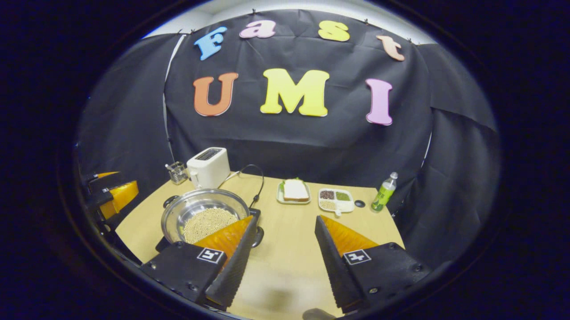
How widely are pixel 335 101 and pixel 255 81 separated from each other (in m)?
0.454

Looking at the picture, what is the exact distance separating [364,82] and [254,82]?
1.999ft

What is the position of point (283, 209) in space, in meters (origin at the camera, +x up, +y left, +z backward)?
(-0.208, 0.008, -0.551)

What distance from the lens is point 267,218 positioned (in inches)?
19.43

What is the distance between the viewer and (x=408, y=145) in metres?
0.656

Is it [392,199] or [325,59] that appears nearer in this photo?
[325,59]

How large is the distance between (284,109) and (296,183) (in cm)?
44.1

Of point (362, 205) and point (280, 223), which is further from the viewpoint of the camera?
point (362, 205)

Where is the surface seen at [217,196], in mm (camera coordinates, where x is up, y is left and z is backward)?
(-119, 216, -408)

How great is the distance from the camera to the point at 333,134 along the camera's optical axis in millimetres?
727

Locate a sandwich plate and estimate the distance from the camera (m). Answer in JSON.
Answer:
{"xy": [293, 191], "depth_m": 0.607}

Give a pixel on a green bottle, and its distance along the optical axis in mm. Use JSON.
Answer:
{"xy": [384, 191], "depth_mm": 458}

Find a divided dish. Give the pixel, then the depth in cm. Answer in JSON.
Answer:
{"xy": [336, 199], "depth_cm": 59.5}

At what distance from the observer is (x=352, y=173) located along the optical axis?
0.809 meters

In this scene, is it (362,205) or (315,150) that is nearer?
(362,205)

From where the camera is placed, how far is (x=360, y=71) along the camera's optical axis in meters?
0.555

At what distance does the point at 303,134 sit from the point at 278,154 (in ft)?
0.617

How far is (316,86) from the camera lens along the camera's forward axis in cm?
64.5

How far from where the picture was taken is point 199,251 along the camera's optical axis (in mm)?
61

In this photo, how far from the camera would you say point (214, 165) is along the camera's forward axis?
588mm

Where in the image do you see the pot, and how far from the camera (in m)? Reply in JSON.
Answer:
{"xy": [187, 214], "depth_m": 0.335}

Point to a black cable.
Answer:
(256, 198)
